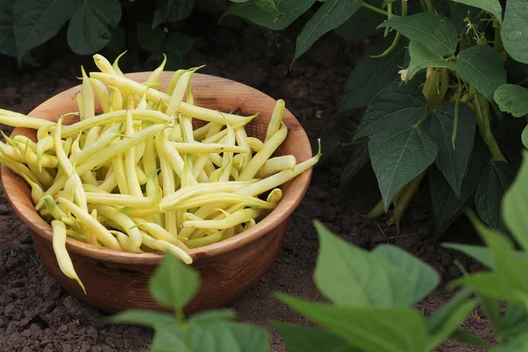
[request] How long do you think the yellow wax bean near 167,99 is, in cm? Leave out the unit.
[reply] 13.0
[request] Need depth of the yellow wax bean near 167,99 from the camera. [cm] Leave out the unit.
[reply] 93.5
